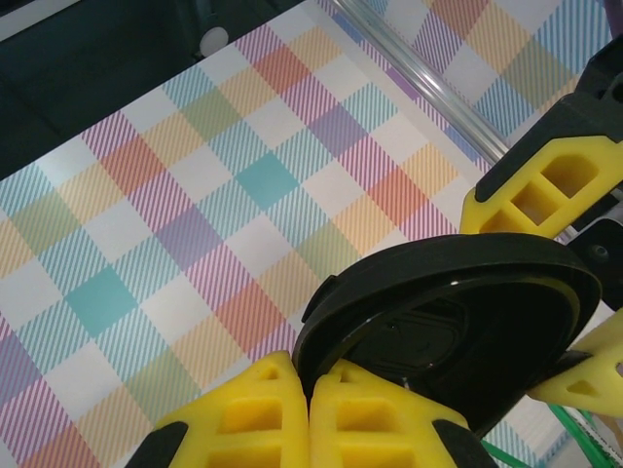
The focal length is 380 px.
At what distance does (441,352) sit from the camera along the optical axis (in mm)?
119

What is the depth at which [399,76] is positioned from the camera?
0.776 meters

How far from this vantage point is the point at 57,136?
1.629m

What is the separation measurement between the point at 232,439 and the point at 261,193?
638mm

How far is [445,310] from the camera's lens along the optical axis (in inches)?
4.29

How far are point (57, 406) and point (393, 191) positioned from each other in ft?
2.147

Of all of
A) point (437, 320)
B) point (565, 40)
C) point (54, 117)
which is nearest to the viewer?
point (437, 320)

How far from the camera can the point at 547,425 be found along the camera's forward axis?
0.634 metres

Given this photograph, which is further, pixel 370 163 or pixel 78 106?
pixel 78 106

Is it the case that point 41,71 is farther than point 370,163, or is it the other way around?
point 41,71

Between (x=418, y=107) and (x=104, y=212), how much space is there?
0.620m

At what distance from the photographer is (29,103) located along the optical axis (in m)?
1.642

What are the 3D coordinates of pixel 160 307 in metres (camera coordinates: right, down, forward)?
(-0.237, 0.118, 0.620)

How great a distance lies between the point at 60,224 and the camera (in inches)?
25.09

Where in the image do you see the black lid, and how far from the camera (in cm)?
[458,322], 11.3 cm

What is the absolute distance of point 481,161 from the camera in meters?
0.758

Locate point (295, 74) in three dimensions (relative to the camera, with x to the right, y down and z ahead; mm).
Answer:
(-21, -316, 752)

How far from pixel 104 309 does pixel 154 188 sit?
0.712 feet
